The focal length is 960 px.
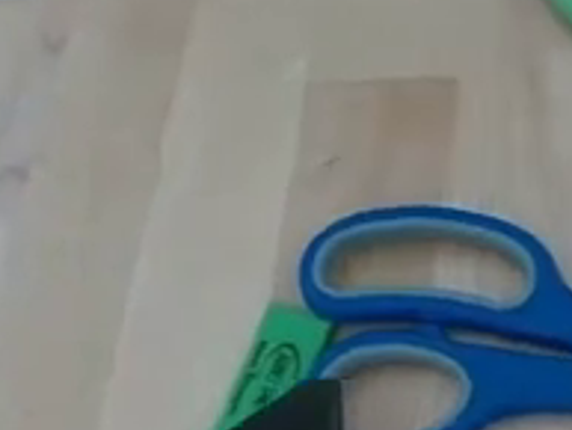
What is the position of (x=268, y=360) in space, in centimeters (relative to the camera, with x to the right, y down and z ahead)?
(-0.4, 4.0, 26.8)

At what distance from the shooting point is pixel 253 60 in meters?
0.320

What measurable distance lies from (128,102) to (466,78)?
0.372 ft

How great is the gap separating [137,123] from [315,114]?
2.41 inches

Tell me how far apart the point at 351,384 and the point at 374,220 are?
4.6cm

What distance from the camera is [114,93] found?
33.5cm

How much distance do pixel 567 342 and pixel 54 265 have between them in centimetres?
16.3

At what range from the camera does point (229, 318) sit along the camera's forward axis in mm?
285

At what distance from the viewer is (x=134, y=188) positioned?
0.317 m

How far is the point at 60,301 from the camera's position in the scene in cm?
31.0

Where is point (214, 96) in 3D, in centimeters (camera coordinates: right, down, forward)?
(-2.1, -3.8, 32.0)

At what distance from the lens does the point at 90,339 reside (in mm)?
300

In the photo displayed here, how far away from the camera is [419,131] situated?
287mm

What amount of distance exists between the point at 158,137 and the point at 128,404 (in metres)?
0.087

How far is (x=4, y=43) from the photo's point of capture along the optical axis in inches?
14.27

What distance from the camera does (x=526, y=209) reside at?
26.4 cm

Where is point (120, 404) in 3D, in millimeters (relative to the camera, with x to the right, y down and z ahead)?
(-46, 55, 287)
